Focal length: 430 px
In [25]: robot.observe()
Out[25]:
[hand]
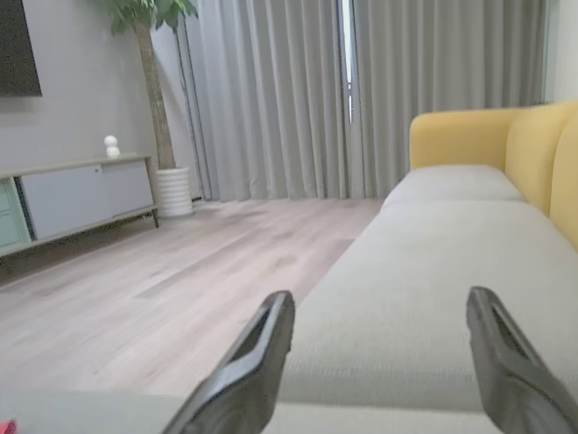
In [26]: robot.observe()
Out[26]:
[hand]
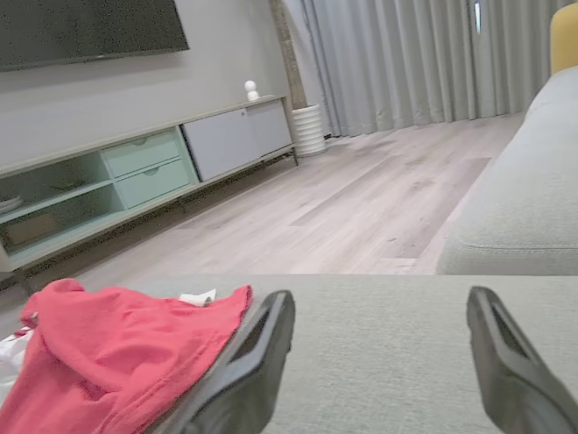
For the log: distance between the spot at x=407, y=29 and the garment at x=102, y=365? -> The distance is about 3.69 m.
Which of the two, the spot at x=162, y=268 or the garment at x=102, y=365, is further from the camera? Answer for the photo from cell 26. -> The spot at x=162, y=268, by depth.
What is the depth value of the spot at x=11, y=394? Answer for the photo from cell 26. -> Somewhere near 0.35 m.
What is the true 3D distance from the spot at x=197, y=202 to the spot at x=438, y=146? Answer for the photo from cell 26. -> It comes to 1.55 m.
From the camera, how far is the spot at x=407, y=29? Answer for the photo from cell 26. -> It's about 3.50 m away.
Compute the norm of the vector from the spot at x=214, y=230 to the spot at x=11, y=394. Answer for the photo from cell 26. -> roughly 1.85 m
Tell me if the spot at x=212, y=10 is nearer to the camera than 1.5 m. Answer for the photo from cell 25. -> no
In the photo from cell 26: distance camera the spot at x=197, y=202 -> 2.87 m, roughly.
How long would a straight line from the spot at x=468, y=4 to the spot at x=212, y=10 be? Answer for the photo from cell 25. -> Just about 2.02 m.
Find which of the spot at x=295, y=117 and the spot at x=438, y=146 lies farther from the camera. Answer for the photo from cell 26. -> The more distant is the spot at x=295, y=117.
